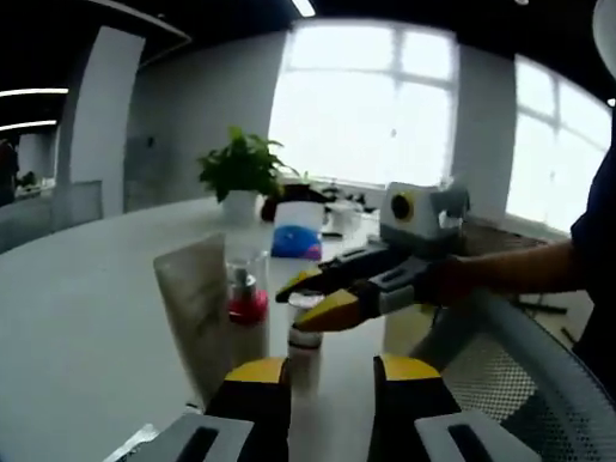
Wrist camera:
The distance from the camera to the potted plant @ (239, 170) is 90.0 cm.
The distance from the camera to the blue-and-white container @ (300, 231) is 65.1 cm.
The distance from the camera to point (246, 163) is 91.3 cm.
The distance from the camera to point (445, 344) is 21.1 cm.
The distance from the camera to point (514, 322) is 15.2 cm.
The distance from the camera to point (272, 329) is 35.0 cm.
